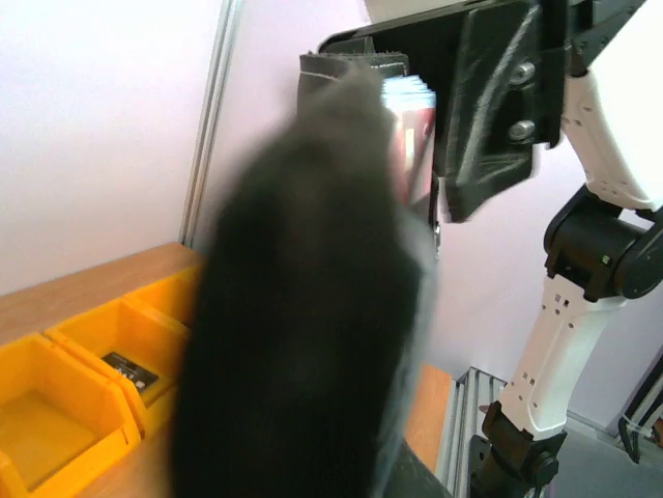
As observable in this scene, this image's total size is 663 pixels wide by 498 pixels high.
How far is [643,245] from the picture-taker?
345 mm

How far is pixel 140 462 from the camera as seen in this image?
0.454 m

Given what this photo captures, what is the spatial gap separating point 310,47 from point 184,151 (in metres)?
0.352

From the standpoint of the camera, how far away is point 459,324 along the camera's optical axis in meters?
0.834

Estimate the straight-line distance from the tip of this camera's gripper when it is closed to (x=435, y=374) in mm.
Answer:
759

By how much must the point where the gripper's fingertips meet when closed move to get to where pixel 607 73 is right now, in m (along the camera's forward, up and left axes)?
(0.166, 0.146, -0.181)

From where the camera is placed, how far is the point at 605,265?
1.191ft

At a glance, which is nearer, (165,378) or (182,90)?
(165,378)

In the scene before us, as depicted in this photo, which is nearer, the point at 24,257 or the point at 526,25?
the point at 526,25

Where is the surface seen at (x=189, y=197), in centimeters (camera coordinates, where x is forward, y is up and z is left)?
(97.0, 11.6, 33.3)

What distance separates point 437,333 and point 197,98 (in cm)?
71.7

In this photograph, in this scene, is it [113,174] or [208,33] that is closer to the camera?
[113,174]

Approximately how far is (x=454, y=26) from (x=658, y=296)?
2.530 ft

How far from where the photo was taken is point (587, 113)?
0.954ft

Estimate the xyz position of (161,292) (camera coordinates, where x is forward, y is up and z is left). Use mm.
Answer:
(659, -75, 272)

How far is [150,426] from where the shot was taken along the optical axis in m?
0.462

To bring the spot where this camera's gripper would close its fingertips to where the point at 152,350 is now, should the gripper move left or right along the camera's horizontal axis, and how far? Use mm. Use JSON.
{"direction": "left", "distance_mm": 255}

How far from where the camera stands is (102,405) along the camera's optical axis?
448 millimetres

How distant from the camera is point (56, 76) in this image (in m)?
0.587

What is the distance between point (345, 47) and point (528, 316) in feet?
2.491

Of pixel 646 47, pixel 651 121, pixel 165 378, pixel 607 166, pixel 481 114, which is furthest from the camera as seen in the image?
pixel 165 378

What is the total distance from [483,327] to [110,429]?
67.1 cm

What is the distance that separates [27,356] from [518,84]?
1.848ft

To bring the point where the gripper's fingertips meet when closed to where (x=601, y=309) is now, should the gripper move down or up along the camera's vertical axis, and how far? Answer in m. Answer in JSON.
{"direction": "down", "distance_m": 0.028}

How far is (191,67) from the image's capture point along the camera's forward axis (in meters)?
0.819

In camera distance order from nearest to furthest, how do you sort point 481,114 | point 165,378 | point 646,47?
point 481,114, point 646,47, point 165,378

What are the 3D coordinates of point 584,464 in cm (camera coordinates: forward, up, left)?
(67.3, -36.5, -43.0)
